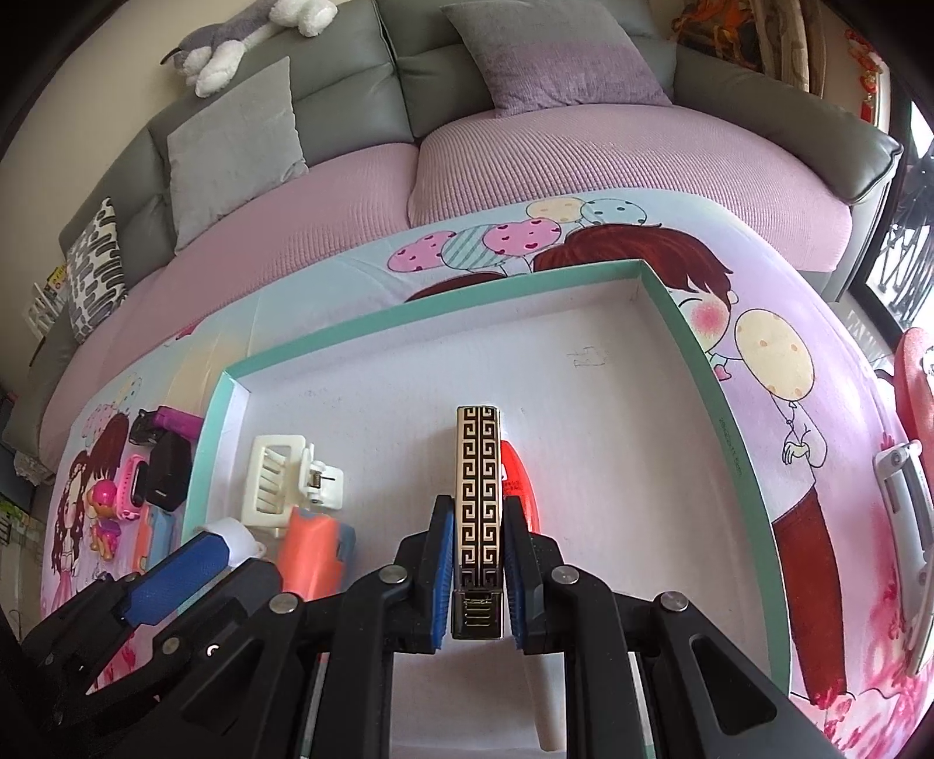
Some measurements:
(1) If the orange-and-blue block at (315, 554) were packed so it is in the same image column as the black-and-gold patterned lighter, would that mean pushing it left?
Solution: no
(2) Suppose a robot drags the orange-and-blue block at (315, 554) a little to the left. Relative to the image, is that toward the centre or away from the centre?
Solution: away from the centre
